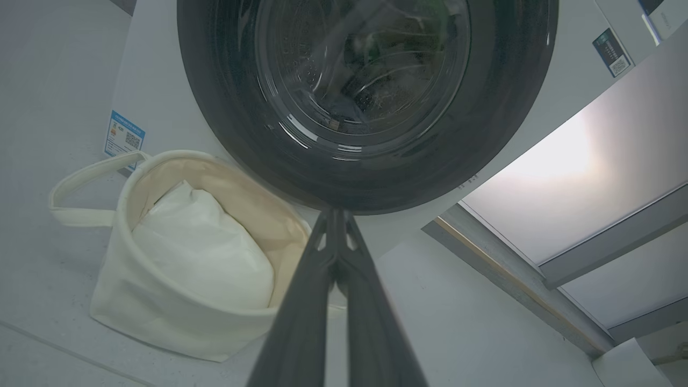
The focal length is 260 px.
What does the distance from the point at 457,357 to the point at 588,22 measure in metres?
0.964

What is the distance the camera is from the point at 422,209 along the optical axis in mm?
513

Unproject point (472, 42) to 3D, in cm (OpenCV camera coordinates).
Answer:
(17.3, -19.2, 34.7)

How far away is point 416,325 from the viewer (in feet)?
2.763

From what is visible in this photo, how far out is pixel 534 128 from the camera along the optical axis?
39.7 cm

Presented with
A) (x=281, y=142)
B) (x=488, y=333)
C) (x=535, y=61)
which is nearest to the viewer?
(x=535, y=61)

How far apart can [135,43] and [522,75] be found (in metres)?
0.570

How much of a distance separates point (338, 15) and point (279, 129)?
19.4 cm

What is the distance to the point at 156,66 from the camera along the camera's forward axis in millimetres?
418

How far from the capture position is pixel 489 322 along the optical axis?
1.149 meters

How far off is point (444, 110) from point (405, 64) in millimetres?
92

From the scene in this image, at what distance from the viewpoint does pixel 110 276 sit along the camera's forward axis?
0.319 m

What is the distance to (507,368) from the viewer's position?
1.006 metres

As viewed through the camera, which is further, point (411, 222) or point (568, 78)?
point (411, 222)

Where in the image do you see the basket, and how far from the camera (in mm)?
(140,312), 341 mm

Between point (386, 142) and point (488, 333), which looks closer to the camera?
point (386, 142)

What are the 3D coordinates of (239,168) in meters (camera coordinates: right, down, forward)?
(-0.196, -0.034, 0.500)

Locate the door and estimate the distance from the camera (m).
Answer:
[225, 107], 0.404 m

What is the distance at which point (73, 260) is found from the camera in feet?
1.357
